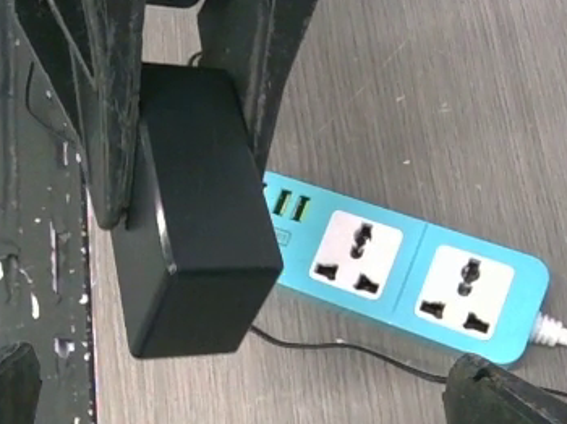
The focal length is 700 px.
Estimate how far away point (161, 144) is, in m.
0.176
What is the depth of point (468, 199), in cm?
33.6
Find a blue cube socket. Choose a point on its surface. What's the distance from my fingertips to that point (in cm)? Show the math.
Where the fingertips would meet: at (238, 369), depth ≈ 14.9 cm
Blue cube socket: at (449, 287), depth ≈ 30.0 cm
Ahead = object depth − fingertip depth = 30.0 − 14.9 = 15.1 cm
Right of the fingertips ≈ 8.7 cm
Down from the fingertips ≈ -1.7 cm
Straight-line distance = √(ahead² + right² + down²) = √(15.1² + 8.7² + (-1.7)²) = 17.5 cm
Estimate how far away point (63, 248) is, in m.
0.383
